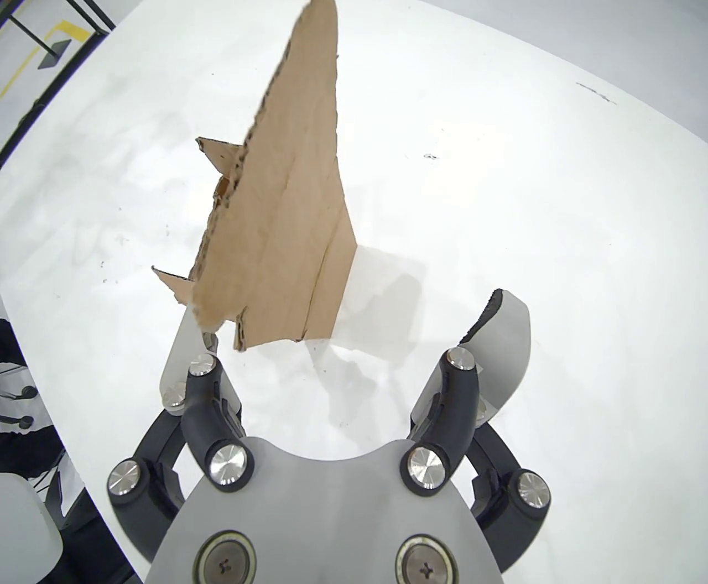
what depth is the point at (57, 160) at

35.7 centimeters.

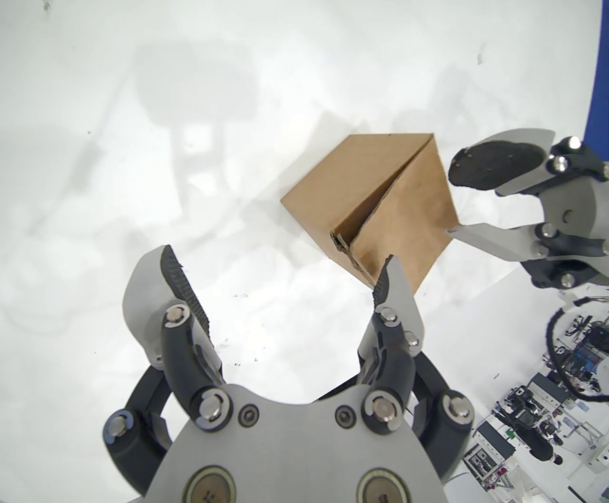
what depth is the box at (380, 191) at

12.4 centimeters.

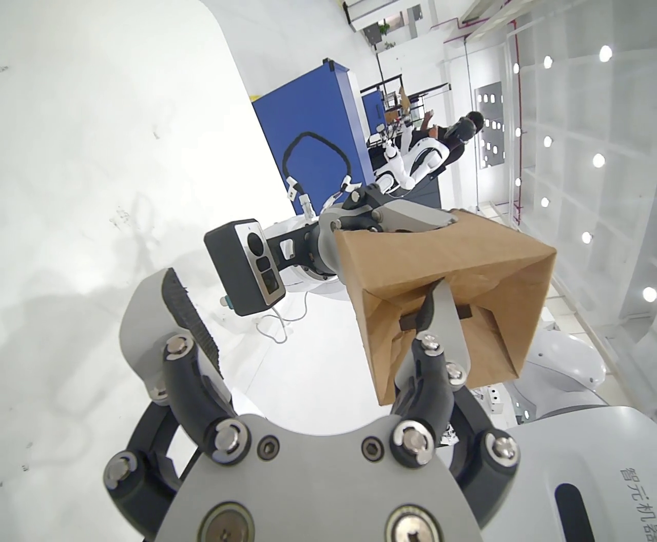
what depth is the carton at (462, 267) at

11.3 centimeters.

